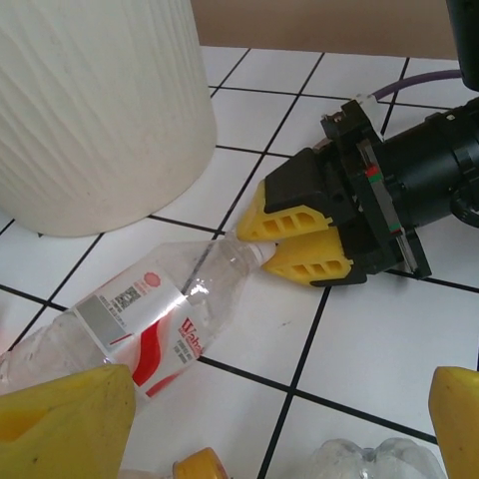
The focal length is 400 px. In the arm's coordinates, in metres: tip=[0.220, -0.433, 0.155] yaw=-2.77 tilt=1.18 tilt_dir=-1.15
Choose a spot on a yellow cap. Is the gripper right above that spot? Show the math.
Yellow cap: at (203, 464)
Going straight down, the gripper lands: below the image
Error right in the image ≈ -0.049 m
Error up in the image ≈ 0.004 m
Image right, in the arm's axes = (cos(yaw), sin(yaw)) = (cos(-2.77), sin(-2.77)) = (-0.932, -0.363)
Image up, in the arm's axes = (-sin(yaw), cos(yaw)) = (0.363, -0.932)
Move = error right × image right + error up × image up = -0.049 × (-0.932, -0.363) + 0.004 × (0.363, -0.932) = (0.047, 0.014) m
Target = tip + move = (0.220, -0.433) + (0.047, 0.014) = (0.267, -0.419) m
Length of the move = √(0.047² + 0.014²) = 0.049 m
Lined up (within 0.02 m)? 0.049 ≥ 0.02, so no
